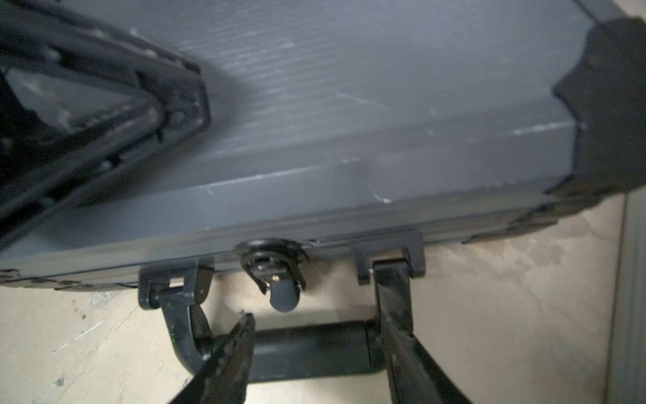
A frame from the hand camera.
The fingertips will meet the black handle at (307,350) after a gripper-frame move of 0.3 inches left, 1.7 inches down and 0.8 inches forward.
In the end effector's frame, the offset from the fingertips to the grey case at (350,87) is 0.4 inches right, 3.4 inches up and 1.1 inches forward.
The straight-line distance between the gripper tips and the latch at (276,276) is 1.4 inches.
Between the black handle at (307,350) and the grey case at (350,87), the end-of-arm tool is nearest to the black handle.
